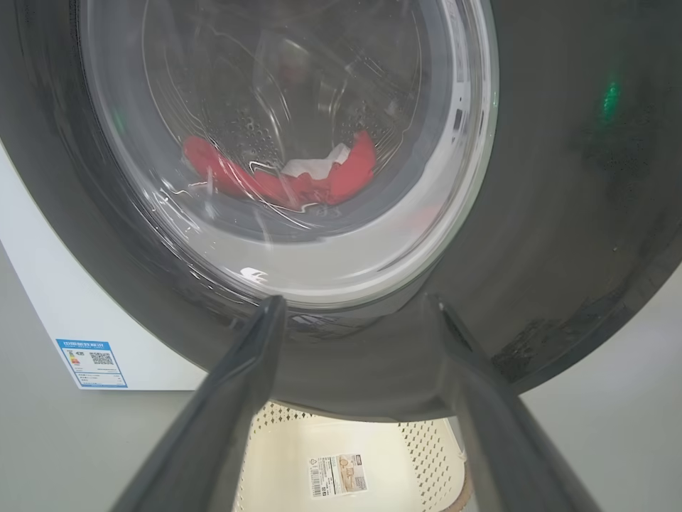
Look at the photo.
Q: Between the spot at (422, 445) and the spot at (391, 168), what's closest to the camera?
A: spot at (391, 168)
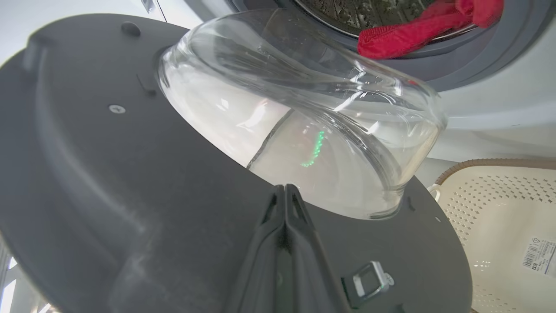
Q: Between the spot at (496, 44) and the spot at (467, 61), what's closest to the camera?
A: spot at (496, 44)
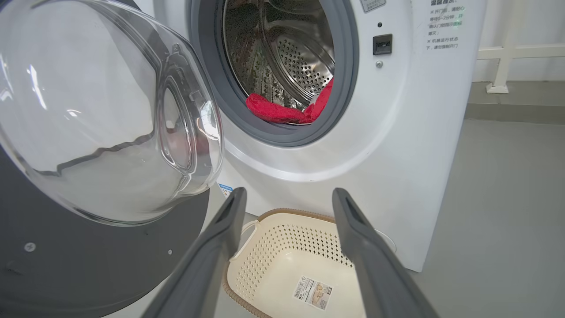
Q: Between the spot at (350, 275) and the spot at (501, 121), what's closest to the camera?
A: spot at (350, 275)
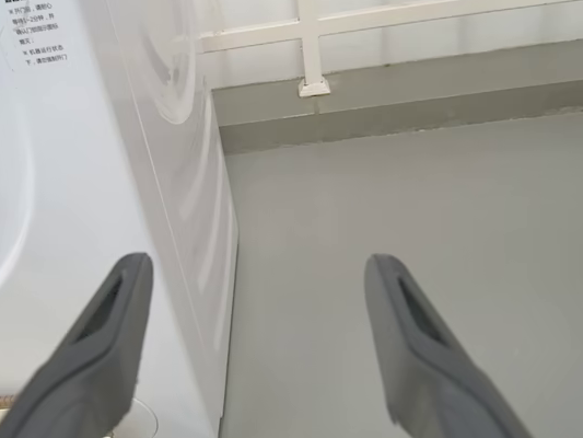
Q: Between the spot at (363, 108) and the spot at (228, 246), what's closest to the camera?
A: spot at (228, 246)
